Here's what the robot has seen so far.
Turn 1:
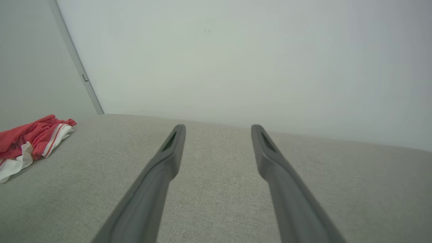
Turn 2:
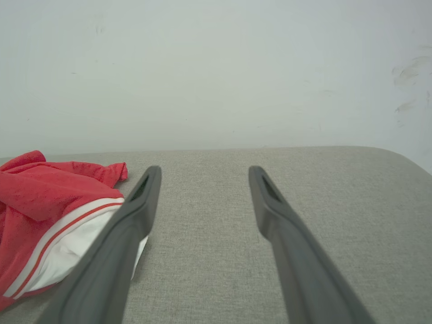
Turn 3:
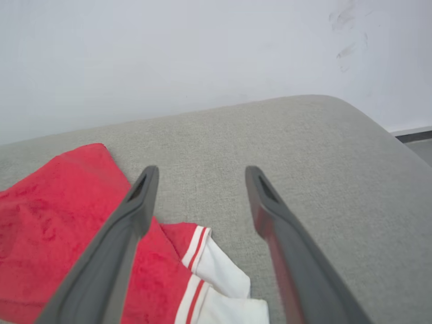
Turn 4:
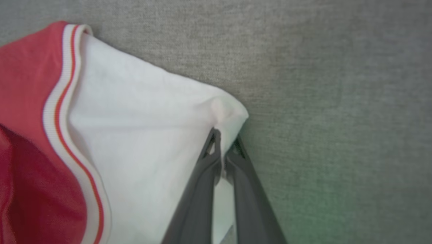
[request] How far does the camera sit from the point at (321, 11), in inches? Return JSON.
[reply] {"result_in": 3.0}
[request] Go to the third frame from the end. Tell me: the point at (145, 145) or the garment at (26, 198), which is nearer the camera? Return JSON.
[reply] {"result": "garment at (26, 198)"}
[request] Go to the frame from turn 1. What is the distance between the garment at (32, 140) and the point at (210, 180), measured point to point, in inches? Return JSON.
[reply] {"result_in": 18.6}
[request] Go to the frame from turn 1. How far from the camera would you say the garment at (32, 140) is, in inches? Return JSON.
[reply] {"result_in": 15.6}
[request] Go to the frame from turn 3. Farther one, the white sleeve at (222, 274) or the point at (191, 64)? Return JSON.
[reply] {"result": "point at (191, 64)"}
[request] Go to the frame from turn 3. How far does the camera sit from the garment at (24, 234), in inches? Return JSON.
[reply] {"result_in": 8.3}
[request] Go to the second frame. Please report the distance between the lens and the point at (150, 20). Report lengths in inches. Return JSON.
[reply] {"result_in": 19.0}
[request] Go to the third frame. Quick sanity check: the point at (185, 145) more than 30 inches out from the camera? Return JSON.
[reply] {"result": false}
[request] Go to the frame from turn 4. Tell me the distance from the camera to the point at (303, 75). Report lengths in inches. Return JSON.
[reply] {"result_in": 3.2}
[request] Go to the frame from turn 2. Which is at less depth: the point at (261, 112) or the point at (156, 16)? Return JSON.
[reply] {"result": "point at (156, 16)"}
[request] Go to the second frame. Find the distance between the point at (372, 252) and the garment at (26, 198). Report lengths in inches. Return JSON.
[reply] {"result_in": 14.7}
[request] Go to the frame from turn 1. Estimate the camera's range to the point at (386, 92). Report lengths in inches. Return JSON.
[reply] {"result_in": 17.4}
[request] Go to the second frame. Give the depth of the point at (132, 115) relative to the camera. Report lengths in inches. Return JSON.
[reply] {"result_in": 23.7}
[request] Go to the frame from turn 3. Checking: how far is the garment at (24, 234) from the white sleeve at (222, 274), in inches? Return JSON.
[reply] {"result_in": 8.3}
